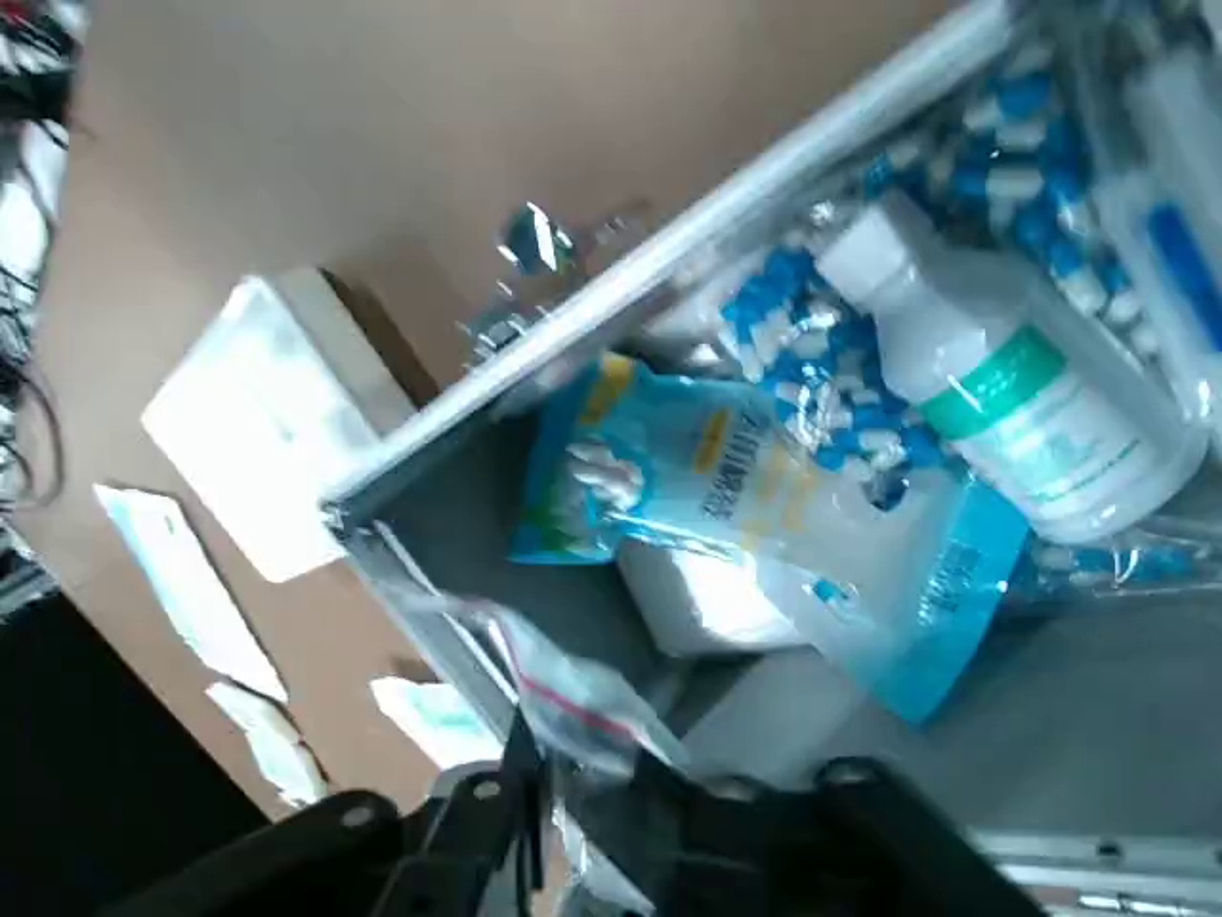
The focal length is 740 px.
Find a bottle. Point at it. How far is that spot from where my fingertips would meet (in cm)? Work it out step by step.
Where the fingertips would meet: pixel (573, 721), depth ≈ 15.6 cm
Bottle: pixel (1016, 383), depth ≈ 17.2 cm
Ahead = object depth − fingertip depth = 17.2 − 15.6 = 1.6 cm
Right of the fingertips ≈ 10.3 cm
Down from the fingertips ≈ -7.3 cm
Straight-line distance = √(ahead² + right² + down²) = √(1.6² + 10.3² + (-7.3)²) = 12.7 cm
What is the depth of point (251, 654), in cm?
74.3
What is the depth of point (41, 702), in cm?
106.8
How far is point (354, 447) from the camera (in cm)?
40.3
